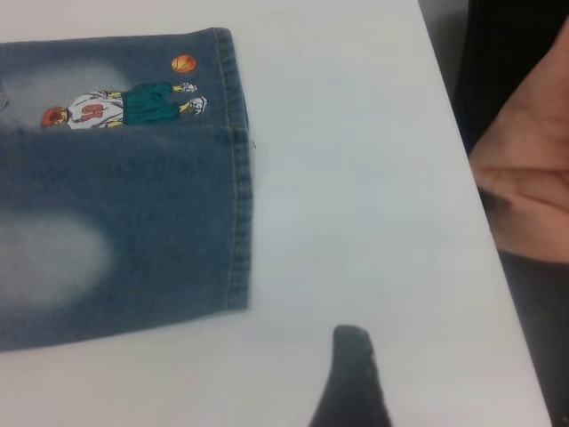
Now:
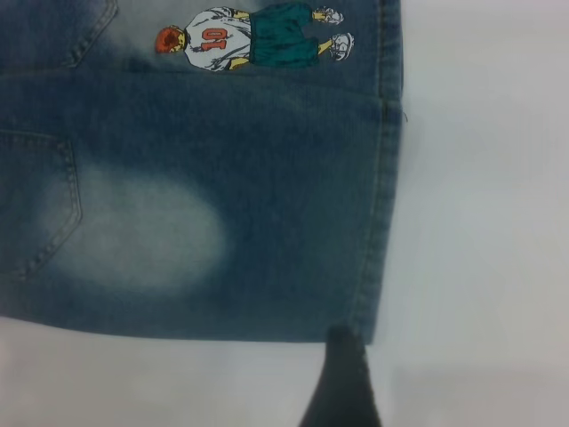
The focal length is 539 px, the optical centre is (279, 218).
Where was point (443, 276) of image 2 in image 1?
[300, 247]
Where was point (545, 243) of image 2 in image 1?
[373, 211]
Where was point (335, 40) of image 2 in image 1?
[192, 101]
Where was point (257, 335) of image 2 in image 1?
[145, 324]
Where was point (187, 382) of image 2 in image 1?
[80, 377]
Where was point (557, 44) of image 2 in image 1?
[356, 84]
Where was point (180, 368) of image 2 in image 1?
[72, 367]
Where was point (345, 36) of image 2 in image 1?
[199, 98]
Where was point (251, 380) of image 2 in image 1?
[142, 362]
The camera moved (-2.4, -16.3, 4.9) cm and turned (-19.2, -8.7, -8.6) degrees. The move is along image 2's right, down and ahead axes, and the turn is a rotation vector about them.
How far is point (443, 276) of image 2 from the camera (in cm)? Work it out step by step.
In image 1: (300, 247)
Lens distortion: small
With the camera's turn undone = (300, 247) rotated by (19.2, 8.7, 8.6) degrees = (395, 71)
Shift in y = 71 − 276 = -205 px
Pixels from centre = 71 − 218 = -147 px
Depth = (focal length × move down − pixels from centre × move ahead) / shift = (539 × (-16.3) − (-147) × 4.9) / (-205) = (-8785.7 − (-720.3)) / (-205) = -8065.4 / (-205) = 39.3 cm
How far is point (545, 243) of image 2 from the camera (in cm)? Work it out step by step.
In image 1: (373, 211)
Lens distortion: small
With the camera's turn undone = (373, 211) rotated by (19.2, 8.7, 8.6) degrees = (484, 41)
Shift in y = 41 − 243 = -202 px
Pixels from centre = 41 − 218 = -177 px
Depth = (focal length × move down − pixels from centre × move ahead) / shift = (539 × (-16.3) − (-177) × 4.9) / (-202) = (-8785.7 − (-867.3)) / (-202) = -7918.4 / (-202) = 39.2 cm
